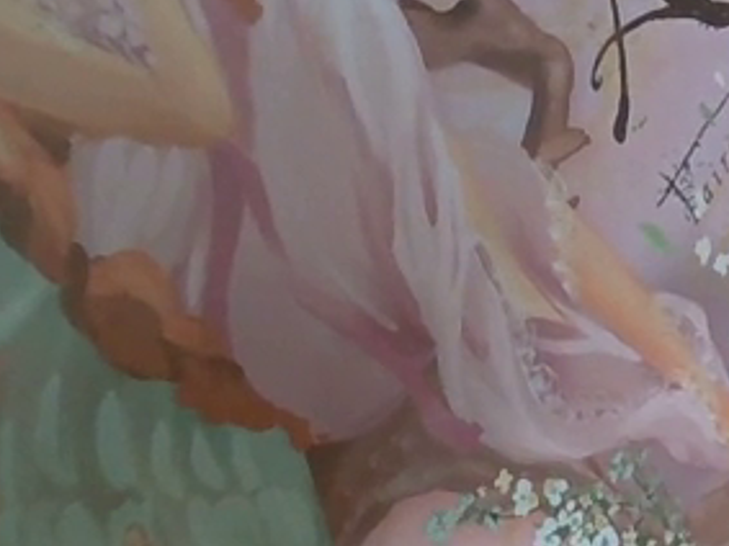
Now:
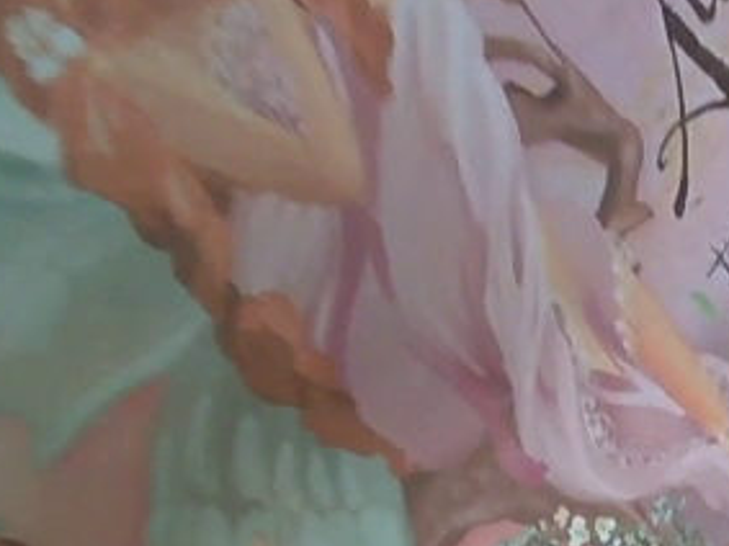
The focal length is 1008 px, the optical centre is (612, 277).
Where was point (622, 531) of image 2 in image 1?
moved
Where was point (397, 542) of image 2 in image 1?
moved
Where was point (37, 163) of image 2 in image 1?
moved
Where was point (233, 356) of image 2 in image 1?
moved
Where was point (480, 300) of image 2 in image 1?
moved
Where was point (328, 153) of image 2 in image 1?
moved
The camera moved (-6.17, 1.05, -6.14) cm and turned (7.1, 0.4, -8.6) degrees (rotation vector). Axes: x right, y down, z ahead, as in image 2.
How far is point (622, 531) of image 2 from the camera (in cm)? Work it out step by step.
Match in image 1: it moved, so can't triangulate
Estimated depth: about 13.3 cm
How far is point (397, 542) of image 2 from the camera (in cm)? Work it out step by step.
Match in image 1: it moved, so can't triangulate
Estimated depth: about 11.1 cm
